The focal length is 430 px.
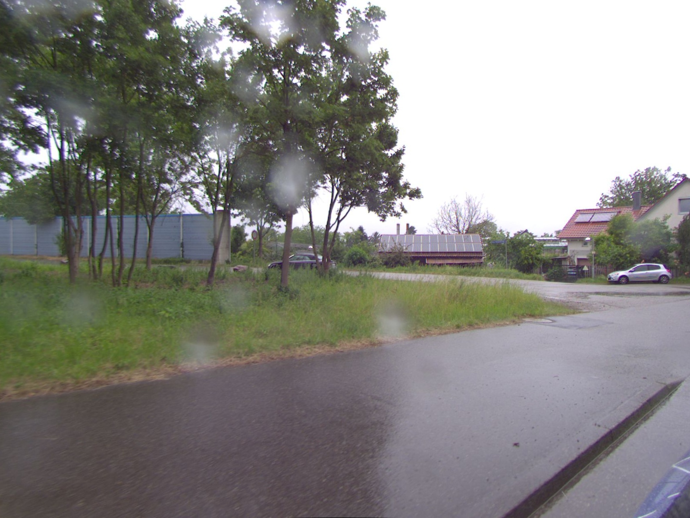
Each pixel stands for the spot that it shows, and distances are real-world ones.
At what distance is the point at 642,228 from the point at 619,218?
183 centimetres

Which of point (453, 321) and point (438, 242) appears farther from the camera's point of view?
point (438, 242)

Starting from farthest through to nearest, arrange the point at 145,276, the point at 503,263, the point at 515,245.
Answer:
the point at 515,245, the point at 503,263, the point at 145,276

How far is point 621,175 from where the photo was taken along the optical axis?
7830cm

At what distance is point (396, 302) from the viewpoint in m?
9.59

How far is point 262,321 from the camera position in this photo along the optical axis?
7.02 meters

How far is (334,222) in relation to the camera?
840 inches

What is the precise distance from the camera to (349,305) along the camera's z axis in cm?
949

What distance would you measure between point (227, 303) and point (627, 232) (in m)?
38.1

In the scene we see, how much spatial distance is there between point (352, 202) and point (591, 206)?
3805 centimetres

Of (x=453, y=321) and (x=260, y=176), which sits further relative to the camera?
(x=260, y=176)

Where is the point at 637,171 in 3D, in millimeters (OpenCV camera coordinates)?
(51701, -14907, 75984)

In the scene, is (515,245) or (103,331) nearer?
(103,331)

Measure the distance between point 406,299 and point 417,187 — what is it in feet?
38.2

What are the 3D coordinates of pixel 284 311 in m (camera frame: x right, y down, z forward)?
(-1.23, 1.04, 8.74)

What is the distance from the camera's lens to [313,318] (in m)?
8.17

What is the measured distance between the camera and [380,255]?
133ft

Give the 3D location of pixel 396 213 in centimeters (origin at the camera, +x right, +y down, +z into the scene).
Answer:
(245, -206, 2036)

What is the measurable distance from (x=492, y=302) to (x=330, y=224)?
11663 mm

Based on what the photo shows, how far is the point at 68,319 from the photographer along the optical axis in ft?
21.1

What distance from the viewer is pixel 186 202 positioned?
26.7m

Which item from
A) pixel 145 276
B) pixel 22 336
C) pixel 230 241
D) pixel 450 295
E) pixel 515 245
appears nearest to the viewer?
pixel 22 336

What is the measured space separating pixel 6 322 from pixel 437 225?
44678mm
